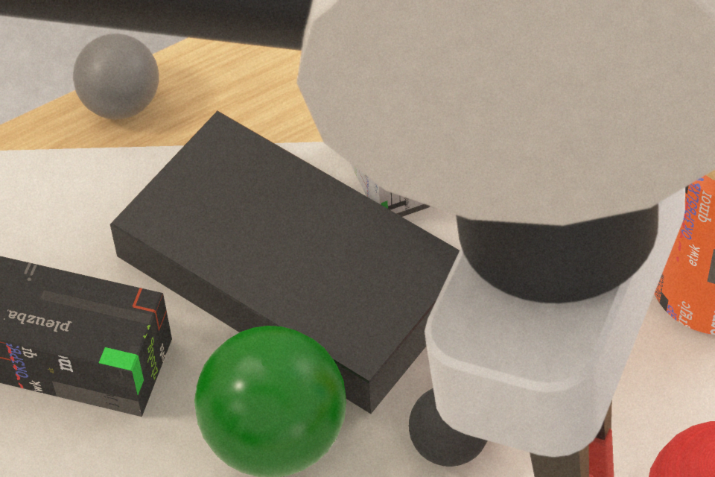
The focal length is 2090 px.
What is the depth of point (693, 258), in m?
0.924
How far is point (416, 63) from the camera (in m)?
0.476
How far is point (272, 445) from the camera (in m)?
0.891
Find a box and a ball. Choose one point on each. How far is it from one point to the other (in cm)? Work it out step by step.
Box: at (287, 253), depth ≈ 96.9 cm
Ball: at (115, 76), depth ≈ 102.2 cm
Offset in the image plane ≈ 12.2 cm
Depth offset = 102.2 - 96.9 = 5.3 cm
Straight-line distance = √(offset in the image plane² + depth offset²) = √(12.2² + 5.3²) = 13.3 cm
